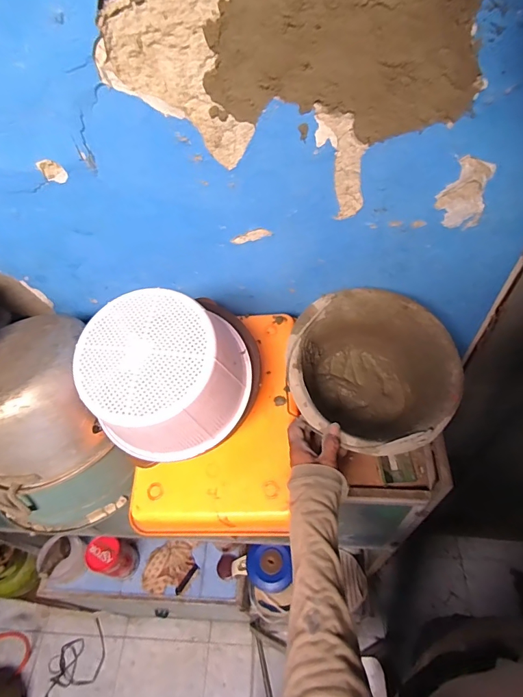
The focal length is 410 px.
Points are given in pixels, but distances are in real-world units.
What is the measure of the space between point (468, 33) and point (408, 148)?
0.395ft

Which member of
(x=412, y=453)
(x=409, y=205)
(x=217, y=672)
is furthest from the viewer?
(x=217, y=672)

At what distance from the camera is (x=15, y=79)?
0.475 m

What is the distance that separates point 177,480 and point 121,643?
195.5cm

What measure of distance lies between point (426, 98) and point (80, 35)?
0.382 m

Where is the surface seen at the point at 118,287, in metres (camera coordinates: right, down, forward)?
(-0.261, -0.110, 0.744)

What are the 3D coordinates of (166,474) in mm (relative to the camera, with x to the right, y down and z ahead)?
(-137, 181, 586)

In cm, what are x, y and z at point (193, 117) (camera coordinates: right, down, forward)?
(-8.3, -28.2, 49.9)

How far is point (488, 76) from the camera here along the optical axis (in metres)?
0.442

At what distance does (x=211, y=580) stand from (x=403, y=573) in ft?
3.735

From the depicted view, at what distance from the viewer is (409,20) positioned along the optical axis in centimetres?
40.6

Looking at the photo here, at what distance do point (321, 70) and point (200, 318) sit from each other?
0.302 meters

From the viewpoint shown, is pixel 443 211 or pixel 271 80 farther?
pixel 443 211

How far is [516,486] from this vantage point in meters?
1.678

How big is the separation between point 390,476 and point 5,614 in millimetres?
2213

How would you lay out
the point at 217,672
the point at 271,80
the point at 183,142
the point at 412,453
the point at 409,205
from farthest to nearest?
the point at 217,672 > the point at 412,453 > the point at 409,205 > the point at 183,142 > the point at 271,80

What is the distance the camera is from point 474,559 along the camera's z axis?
2050 millimetres

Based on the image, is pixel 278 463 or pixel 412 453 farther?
pixel 412 453

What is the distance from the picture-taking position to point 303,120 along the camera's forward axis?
49.0 cm

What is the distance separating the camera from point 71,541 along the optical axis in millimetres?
1256

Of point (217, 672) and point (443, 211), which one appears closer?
point (443, 211)

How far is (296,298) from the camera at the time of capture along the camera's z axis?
0.753m

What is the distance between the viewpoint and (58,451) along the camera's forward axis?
22.27 inches
